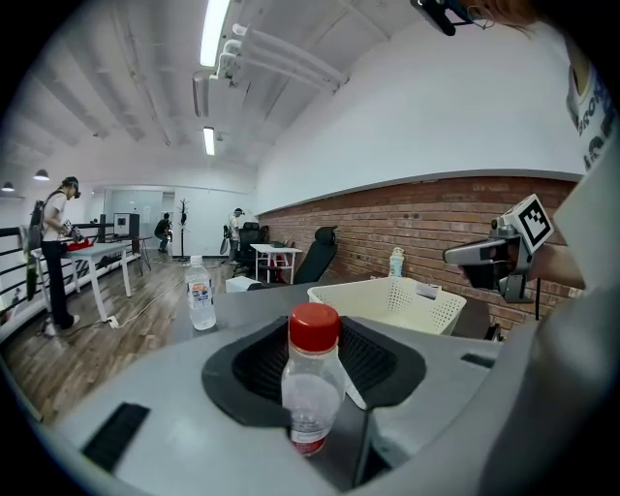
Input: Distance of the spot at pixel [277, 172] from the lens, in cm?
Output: The picture puts the spot at pixel [277, 172] at a depth of 276 cm.
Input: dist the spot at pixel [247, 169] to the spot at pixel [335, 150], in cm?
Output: The spot at pixel [247, 169] and the spot at pixel [335, 150] sit about 413 cm from each other.
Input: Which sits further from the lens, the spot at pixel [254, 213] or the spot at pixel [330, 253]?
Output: Checking the spot at pixel [330, 253] against the spot at pixel [254, 213], the farther from the camera turns out to be the spot at pixel [254, 213].
